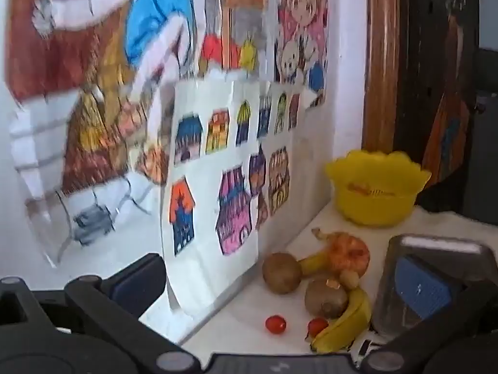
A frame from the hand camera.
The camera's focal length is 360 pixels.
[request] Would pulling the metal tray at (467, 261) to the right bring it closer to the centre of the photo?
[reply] no
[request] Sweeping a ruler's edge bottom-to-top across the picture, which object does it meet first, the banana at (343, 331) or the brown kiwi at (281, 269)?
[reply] the banana
